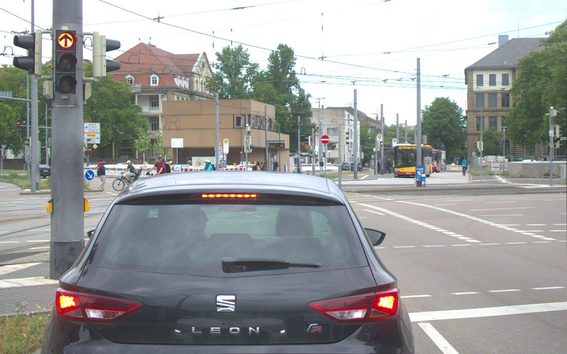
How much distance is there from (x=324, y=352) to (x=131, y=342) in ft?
2.64

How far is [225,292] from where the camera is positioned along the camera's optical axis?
4.31 meters

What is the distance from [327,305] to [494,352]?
4.42 m

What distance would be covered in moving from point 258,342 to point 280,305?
0.59ft

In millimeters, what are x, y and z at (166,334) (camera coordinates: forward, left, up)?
(4205, 476, -663)

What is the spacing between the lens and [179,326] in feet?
13.7

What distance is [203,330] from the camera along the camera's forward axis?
414 cm

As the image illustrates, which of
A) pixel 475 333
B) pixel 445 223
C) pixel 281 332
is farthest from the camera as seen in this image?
pixel 445 223

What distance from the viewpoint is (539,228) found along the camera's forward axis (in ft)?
81.1

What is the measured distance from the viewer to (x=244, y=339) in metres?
4.17

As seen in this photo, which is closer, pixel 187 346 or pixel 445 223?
pixel 187 346

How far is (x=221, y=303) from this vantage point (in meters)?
4.20

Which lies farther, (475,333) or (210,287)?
(475,333)

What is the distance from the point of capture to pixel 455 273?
1448 cm

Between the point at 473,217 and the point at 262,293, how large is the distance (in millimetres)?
24531

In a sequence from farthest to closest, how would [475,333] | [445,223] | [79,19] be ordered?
[445,223]
[79,19]
[475,333]

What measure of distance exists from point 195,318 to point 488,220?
23.5 m

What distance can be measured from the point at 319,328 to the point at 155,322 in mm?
685

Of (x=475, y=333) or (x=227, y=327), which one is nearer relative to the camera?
(x=227, y=327)

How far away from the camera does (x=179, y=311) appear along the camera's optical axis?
4194 millimetres

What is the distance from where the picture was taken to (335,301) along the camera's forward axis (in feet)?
13.9

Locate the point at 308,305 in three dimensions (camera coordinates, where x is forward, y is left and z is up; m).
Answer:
(4.21, -0.11, -0.55)

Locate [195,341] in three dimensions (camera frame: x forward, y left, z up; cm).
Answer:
(410, 35, -68)
